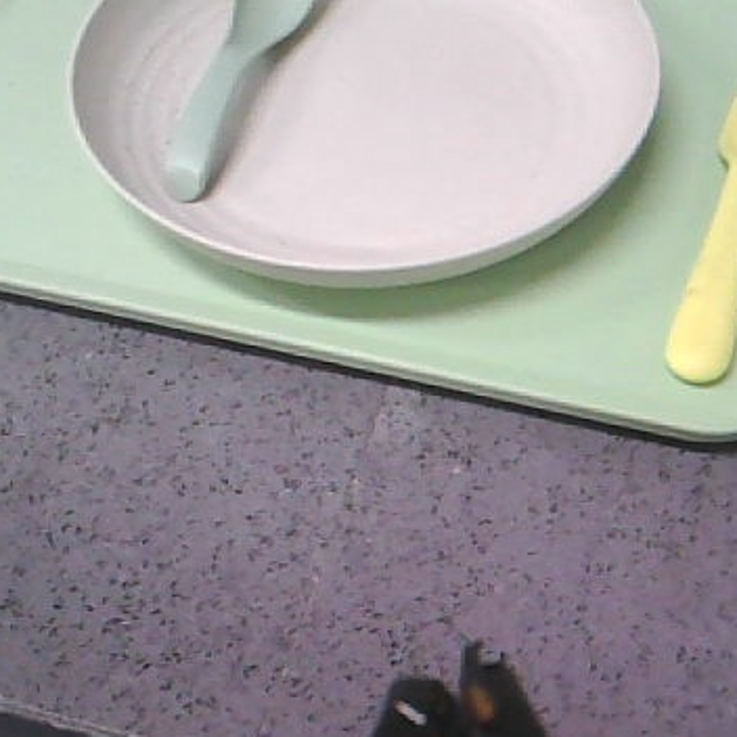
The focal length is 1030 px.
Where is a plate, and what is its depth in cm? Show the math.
Position in the image: (428, 135)
Edge pixels: (84, 140), (641, 140)
Apparent span = 641 − 84 = 557 px
Real span ≈ 20.3 cm
Depth = focal length × real span / apparent span = 1030 × 20.3 / 557 = 37.5 cm
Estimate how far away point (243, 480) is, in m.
0.332
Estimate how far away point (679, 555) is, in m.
0.317
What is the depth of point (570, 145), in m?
0.410
